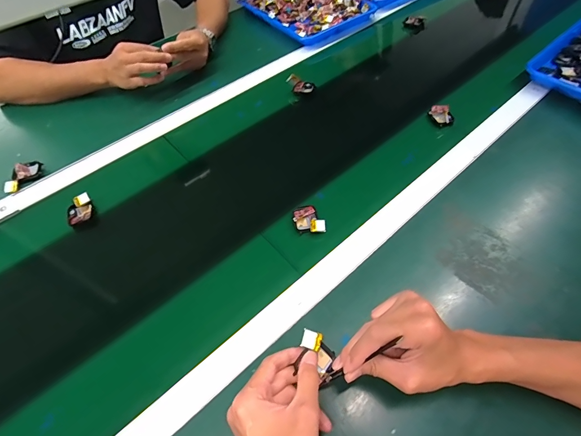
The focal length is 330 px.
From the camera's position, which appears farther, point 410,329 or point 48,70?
point 48,70

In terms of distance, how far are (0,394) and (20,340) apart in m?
0.107

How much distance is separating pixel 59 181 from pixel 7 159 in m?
0.117

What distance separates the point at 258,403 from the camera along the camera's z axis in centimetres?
29.4

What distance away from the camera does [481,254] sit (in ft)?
1.465

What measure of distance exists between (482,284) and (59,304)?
68.2 cm

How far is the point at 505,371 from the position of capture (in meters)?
0.307

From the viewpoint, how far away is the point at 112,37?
0.847 meters

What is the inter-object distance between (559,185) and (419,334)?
1.358ft

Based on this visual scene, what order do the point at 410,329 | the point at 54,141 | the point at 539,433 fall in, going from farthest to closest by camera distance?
1. the point at 54,141
2. the point at 539,433
3. the point at 410,329

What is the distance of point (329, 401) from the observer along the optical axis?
0.359 m

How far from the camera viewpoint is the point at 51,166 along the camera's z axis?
2.054ft

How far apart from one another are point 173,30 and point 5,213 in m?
0.663

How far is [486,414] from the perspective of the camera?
0.337m

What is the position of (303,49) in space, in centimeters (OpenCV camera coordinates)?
(3.3, -39.7, 77.7)

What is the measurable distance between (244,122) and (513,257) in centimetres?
55.8

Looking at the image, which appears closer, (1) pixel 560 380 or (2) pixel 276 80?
(1) pixel 560 380

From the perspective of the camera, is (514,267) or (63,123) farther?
(63,123)

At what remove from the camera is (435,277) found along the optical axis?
0.430 meters

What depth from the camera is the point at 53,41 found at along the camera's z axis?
30.50 inches

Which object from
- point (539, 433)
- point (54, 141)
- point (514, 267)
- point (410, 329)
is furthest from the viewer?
point (54, 141)

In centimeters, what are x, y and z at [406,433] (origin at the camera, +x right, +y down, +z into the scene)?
(12.3, 22.6, 33.8)

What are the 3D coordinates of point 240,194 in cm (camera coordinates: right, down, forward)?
(-13.6, -6.5, 90.9)
